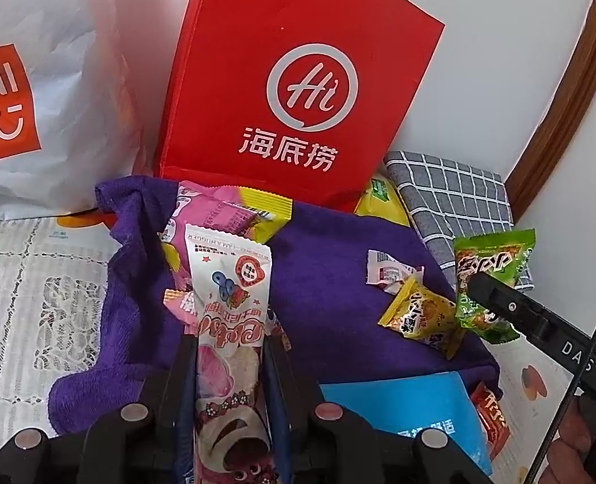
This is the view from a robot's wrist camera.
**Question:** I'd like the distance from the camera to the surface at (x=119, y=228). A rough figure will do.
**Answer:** 24 cm

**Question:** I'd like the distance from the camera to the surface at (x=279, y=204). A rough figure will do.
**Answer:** 25 cm

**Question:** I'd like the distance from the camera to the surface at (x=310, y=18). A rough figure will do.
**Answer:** 24 cm

